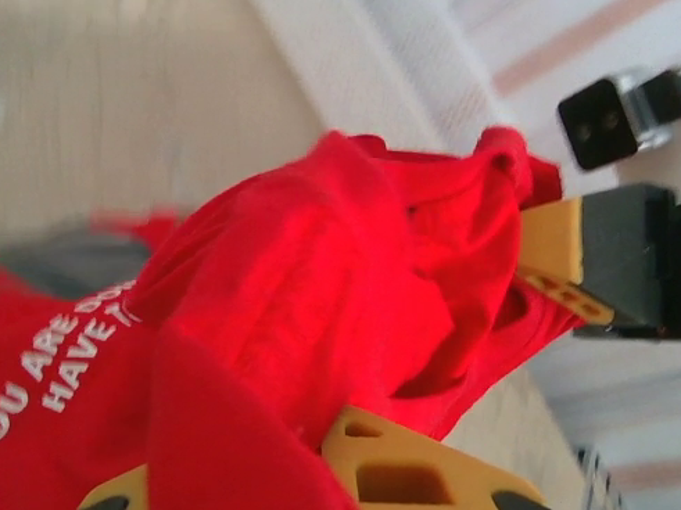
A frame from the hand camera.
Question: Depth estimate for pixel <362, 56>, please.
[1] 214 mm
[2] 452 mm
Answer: 2

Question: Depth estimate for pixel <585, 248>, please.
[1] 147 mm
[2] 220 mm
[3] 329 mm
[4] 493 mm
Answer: 2

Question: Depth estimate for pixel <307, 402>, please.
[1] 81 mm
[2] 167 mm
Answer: 1

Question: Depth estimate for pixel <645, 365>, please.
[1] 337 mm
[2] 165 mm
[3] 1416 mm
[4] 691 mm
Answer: 4

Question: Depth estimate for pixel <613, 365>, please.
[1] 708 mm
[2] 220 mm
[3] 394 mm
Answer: 1

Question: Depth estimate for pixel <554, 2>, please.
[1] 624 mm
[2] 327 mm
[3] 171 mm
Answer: 1

